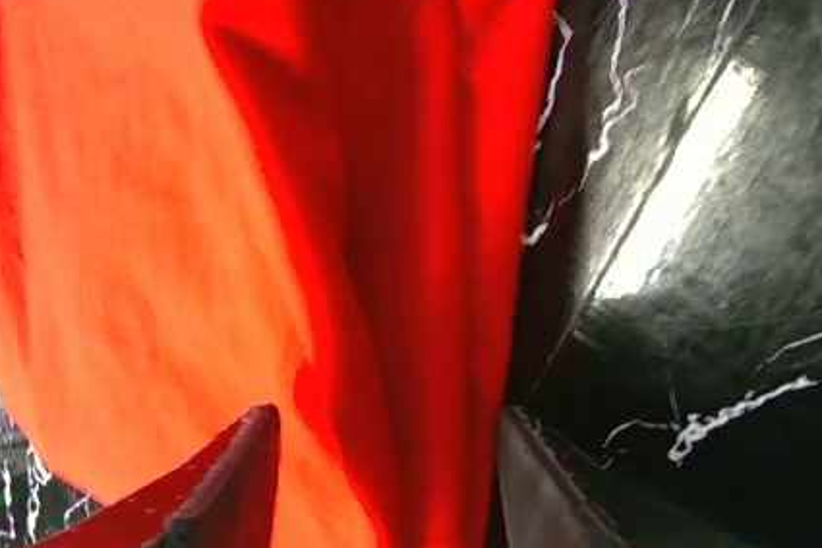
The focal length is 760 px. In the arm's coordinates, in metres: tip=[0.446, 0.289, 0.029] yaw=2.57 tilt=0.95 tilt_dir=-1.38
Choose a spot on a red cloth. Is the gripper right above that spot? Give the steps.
Red cloth: pixel (236, 84)
Spot straight below the gripper: (387, 422)
Gap right in the image ≈ -0.012 m
Gap up in the image ≈ 0.063 m
Image right, in the arm's axes = (cos(yaw), sin(yaw)) = (cos(2.57), sin(2.57)) = (-0.841, 0.541)
Image up, in the arm's axes = (-sin(yaw), cos(yaw)) = (-0.541, -0.841)
Move = gap right * image right + gap up * image up = -0.012 * (-0.841, 0.541) + 0.063 * (-0.541, -0.841) = (-0.024, -0.059) m
New position = tip + move = (0.446, 0.289) + (-0.024, -0.059) = (0.422, 0.230) m
Distance to move = sqrt((-0.024)^2 + (-0.059)^2) = 0.064 m
Lined up (within 0.02 m)? 0.064 >= 0.02, so no
